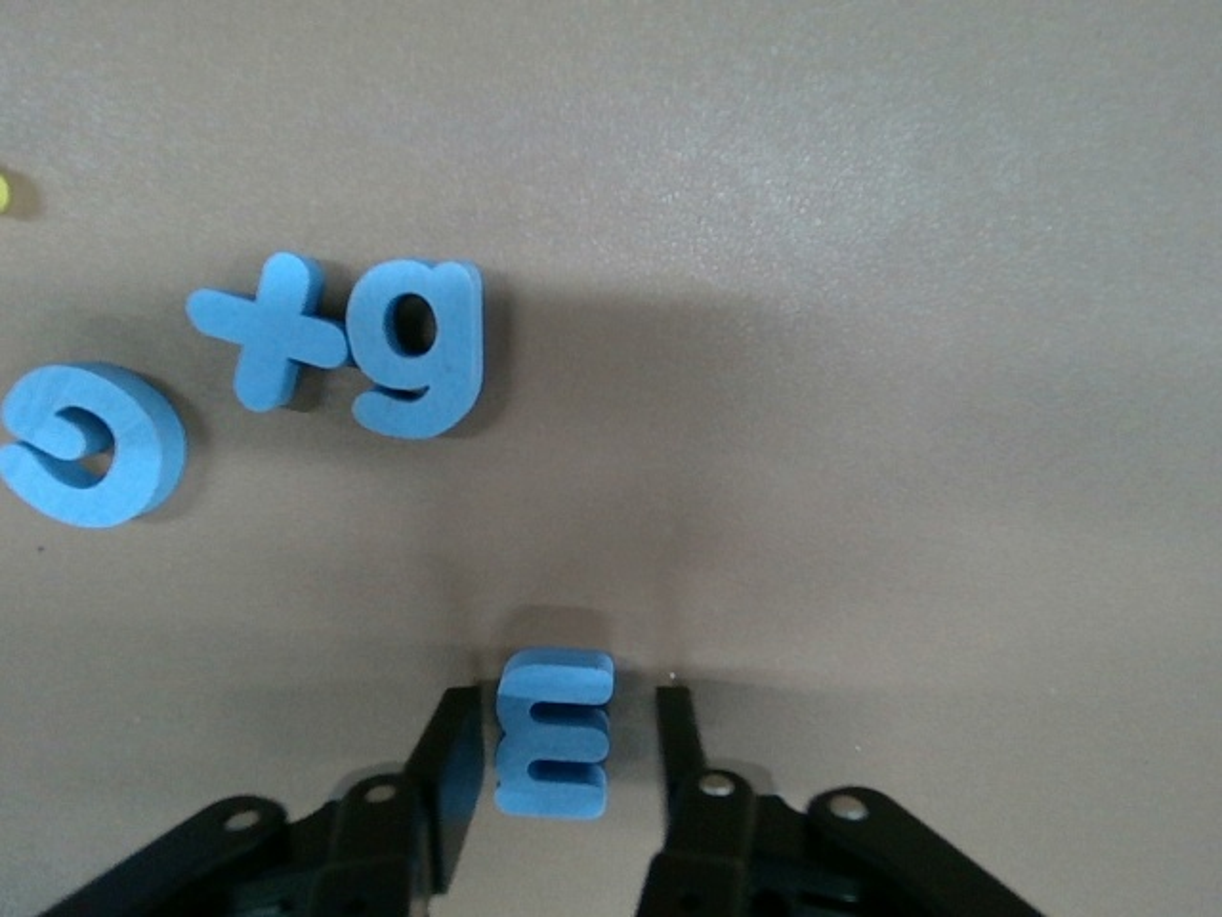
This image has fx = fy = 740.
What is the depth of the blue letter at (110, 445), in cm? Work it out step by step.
Physical span ≈ 3.1 cm
Endpoints: (12, 445), (186, 445)
Span in the image = 186 - 12 = 174 px
Depth = focal length × physical span / span in the image = 740 × 3.1 / 174 = 13.2 cm
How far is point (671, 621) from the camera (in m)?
0.154
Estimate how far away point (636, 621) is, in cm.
15.4
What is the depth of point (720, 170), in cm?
13.3
